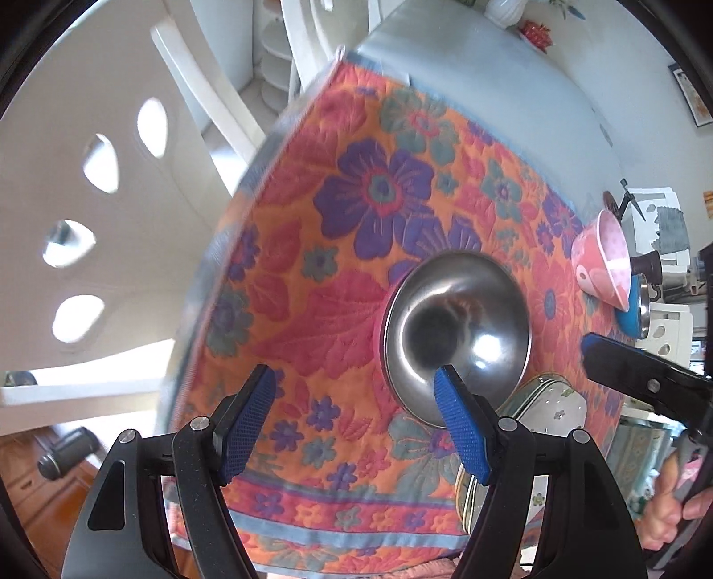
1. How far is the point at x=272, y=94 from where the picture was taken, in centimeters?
89.2 centimeters
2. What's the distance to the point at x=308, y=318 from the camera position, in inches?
7.6 inches
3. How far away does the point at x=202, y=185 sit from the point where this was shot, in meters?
0.242 meters
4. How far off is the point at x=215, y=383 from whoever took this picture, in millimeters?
174 millimeters
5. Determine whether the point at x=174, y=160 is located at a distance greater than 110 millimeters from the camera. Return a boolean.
true
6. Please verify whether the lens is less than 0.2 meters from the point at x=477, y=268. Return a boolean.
true
